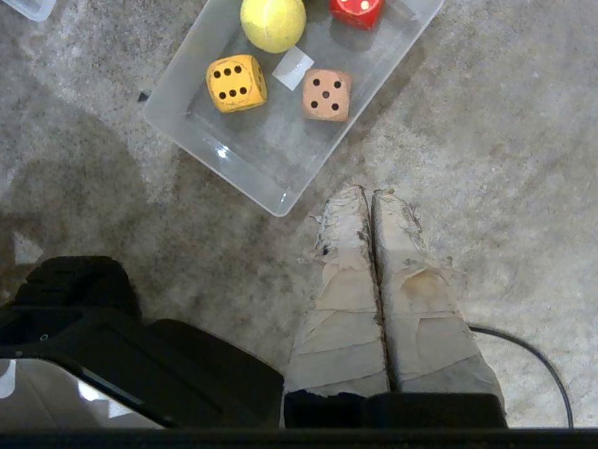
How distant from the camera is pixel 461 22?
42.2cm

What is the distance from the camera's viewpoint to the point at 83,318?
34.2cm

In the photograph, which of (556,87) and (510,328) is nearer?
(556,87)

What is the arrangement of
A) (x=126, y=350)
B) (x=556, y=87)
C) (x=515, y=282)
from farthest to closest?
(x=515, y=282) > (x=556, y=87) > (x=126, y=350)

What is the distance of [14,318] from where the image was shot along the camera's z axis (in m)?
0.34

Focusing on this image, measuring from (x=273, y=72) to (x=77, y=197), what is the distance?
0.30 m

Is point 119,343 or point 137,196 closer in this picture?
point 119,343

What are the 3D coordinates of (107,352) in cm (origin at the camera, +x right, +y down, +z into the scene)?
(-14.6, 9.8, 31.8)

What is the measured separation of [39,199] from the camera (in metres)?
0.54

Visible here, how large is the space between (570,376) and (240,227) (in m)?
0.48

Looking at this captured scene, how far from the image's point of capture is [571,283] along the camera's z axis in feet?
1.55

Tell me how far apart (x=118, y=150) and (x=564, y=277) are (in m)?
0.57

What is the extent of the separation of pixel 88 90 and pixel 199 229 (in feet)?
0.68

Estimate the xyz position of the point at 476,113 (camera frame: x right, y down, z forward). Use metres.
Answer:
(0.202, -0.127, 0.441)

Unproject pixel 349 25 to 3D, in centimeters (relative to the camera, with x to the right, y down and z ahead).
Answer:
(5.5, -21.7, 43.5)

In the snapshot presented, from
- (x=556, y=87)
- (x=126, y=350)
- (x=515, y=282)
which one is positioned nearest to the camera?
(x=126, y=350)

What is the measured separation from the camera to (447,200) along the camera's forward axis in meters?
0.47

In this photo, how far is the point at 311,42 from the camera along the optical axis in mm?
446

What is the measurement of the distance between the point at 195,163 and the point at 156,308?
204mm

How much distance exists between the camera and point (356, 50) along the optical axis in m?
0.44

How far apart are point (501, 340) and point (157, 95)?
0.50 metres

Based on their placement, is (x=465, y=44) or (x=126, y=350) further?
(x=465, y=44)

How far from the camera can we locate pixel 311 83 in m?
0.41
